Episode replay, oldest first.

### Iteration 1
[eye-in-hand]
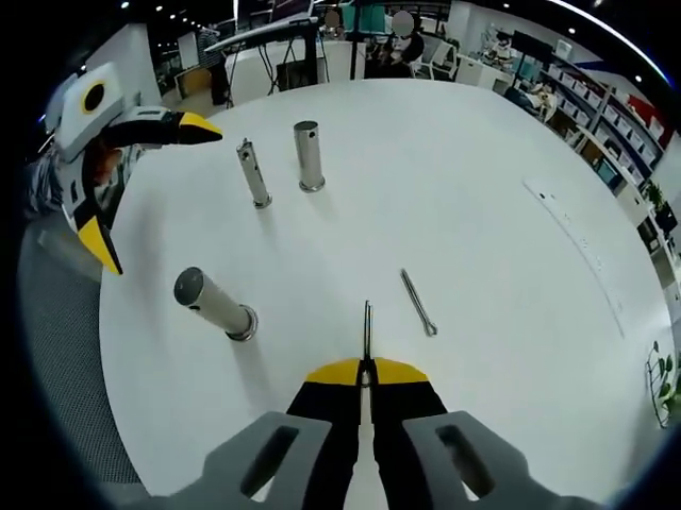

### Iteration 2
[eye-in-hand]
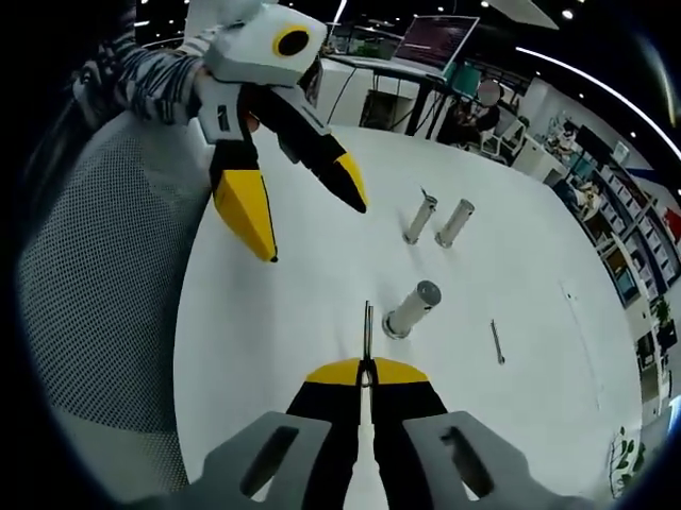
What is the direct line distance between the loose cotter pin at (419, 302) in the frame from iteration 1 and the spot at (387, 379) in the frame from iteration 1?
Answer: It's about 7.3 cm.
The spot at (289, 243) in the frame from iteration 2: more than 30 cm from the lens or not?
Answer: nope

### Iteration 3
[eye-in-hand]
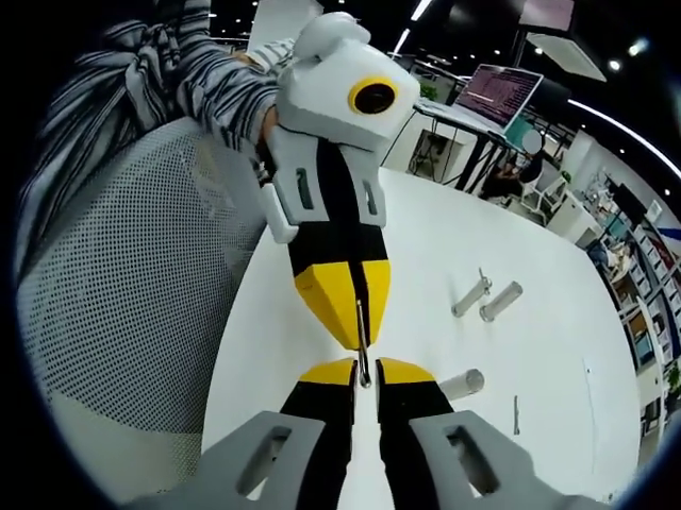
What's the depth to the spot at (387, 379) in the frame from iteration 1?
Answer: About 8.8 cm from the camera.
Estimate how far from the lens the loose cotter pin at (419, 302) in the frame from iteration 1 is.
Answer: Somewhere near 15.0 cm.
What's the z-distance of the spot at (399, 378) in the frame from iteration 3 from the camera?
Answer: I'd say 8.8 cm.
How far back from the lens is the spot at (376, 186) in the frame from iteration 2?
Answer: Roughly 31.9 cm from the viewpoint.
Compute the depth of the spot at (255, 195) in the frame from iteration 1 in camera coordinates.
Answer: That's 18.1 cm.
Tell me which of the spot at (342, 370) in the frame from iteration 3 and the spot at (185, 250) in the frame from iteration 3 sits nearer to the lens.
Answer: I'd say the spot at (342, 370) in the frame from iteration 3.
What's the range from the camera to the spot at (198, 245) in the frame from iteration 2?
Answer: Estimated at 20.0 cm.
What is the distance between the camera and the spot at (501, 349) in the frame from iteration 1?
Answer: It's about 13.4 cm away.
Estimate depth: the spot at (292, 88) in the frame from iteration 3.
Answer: 8.9 cm or so.
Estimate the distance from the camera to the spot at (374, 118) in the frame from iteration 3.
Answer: Somewhere near 11.3 cm.
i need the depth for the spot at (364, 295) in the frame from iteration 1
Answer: Roughly 15.5 cm.
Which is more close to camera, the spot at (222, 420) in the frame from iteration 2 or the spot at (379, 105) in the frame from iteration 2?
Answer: The spot at (222, 420) in the frame from iteration 2 sits closer.
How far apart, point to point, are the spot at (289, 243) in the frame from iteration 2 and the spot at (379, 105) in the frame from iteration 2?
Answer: roughly 242.4 cm
